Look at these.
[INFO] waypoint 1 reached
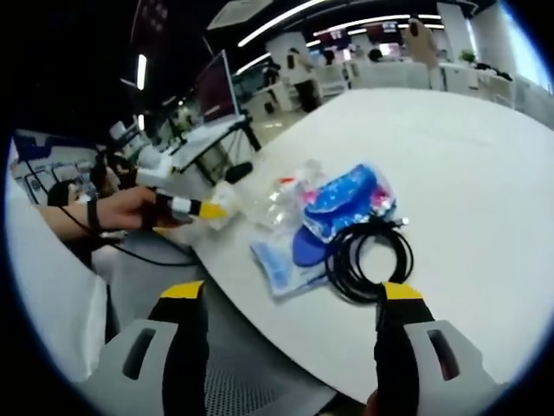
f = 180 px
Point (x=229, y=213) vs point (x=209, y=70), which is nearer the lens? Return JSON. {"result": "point (x=229, y=213)"}
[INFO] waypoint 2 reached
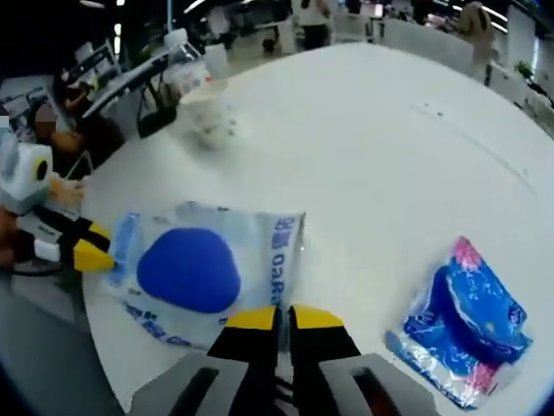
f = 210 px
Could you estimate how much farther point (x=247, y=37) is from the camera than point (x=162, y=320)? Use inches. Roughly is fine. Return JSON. {"result_in": 120}
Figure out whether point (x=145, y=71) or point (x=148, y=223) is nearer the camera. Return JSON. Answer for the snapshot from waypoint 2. {"result": "point (x=148, y=223)"}
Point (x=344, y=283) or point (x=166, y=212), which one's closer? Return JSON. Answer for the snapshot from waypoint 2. {"result": "point (x=344, y=283)"}
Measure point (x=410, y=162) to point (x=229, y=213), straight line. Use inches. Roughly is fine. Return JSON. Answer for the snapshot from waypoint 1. {"result_in": 15}
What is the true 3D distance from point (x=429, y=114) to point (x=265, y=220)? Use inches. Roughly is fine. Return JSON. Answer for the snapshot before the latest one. {"result_in": 25}
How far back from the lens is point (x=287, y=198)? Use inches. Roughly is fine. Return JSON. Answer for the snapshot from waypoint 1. {"result_in": 13}
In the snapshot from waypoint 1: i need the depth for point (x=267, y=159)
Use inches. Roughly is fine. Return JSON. {"result_in": 22}
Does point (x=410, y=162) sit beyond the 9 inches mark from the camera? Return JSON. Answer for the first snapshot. {"result": true}
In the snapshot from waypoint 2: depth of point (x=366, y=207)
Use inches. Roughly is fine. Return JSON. {"result_in": 7}
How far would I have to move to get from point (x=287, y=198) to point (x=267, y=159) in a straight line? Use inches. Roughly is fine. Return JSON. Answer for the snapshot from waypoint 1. {"result_in": 11}
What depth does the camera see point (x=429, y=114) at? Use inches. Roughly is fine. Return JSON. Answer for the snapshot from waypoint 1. {"result_in": 17}
